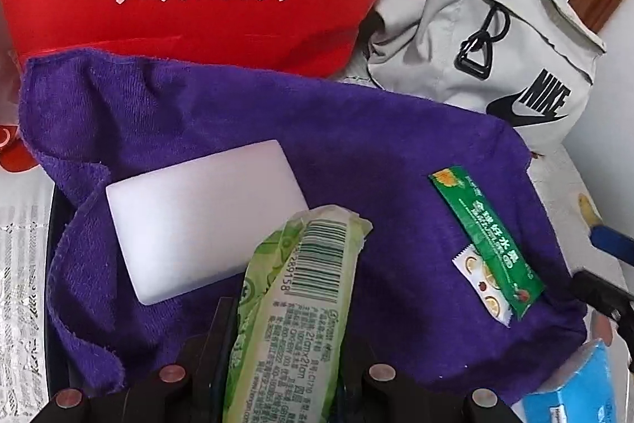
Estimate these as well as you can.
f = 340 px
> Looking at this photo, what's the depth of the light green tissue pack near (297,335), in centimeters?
approximately 8.3 cm
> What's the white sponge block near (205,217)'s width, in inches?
approximately 2.0 in
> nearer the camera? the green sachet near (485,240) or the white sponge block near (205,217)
the white sponge block
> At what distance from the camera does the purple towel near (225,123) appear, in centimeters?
approximately 19.4 cm
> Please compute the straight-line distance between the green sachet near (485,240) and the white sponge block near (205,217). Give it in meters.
approximately 0.198 m
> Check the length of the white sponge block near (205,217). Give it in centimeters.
approximately 7.9 cm
